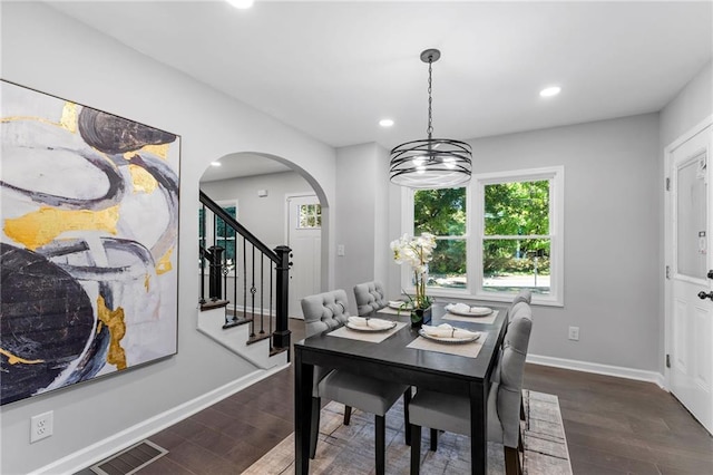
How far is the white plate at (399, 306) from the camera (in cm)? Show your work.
Endpoints: (388, 304), (411, 307)
Real size ≈ 19.2 cm
Apparent size = √((411 - 388)² + (307 - 304)²) = 23 px
Focal length ≈ 340 px
Depth = focal length · real size / apparent size = 340 · 19.2 / 23 = 283.8 cm
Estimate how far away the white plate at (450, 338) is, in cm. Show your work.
Endpoints: (419, 335), (480, 335)
Real size ≈ 33.9 cm
Apparent size = 480 - 419 = 61 px
Depth = focal length · real size / apparent size = 340 · 33.9 / 61 = 189.0 cm
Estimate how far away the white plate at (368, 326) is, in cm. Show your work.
Endpoints: (346, 323), (394, 327)
Real size ≈ 30.3 cm
Apparent size = √((394 - 346)² + (327 - 323)²) = 48 px
Depth = focal length · real size / apparent size = 340 · 30.3 / 48 = 214.6 cm
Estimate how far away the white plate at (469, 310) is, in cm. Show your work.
Endpoints: (445, 307), (491, 313)
Real size ≈ 36.1 cm
Apparent size = √((491 - 445)² + (313 - 307)²) = 46 px
Depth = focal length · real size / apparent size = 340 · 36.1 / 46 = 266.8 cm
